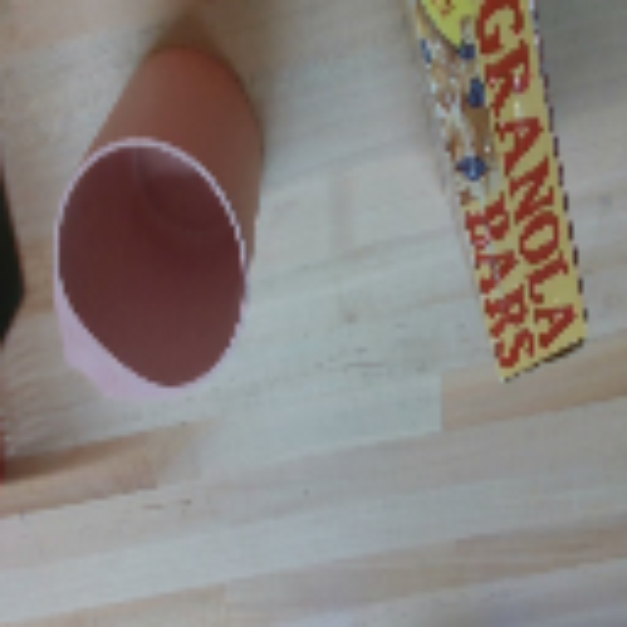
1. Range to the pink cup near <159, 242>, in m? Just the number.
0.331
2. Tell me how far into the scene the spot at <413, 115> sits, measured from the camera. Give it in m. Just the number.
0.321
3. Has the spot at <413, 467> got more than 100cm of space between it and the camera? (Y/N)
N
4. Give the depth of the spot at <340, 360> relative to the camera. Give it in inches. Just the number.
14.9
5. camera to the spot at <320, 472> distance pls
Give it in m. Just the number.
0.409
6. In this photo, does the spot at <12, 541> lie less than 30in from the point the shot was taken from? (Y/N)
Y
